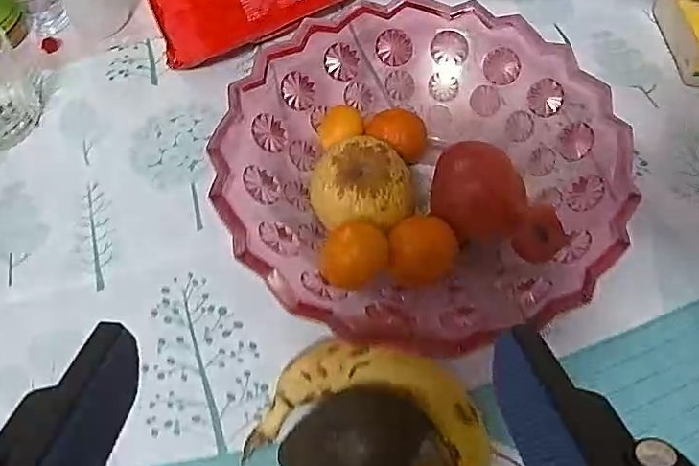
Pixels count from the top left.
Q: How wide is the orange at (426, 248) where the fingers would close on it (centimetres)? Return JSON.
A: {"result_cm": 4}
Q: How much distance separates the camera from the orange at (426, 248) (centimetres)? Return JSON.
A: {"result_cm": 34}
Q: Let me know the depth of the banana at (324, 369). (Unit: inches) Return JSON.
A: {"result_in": 13}
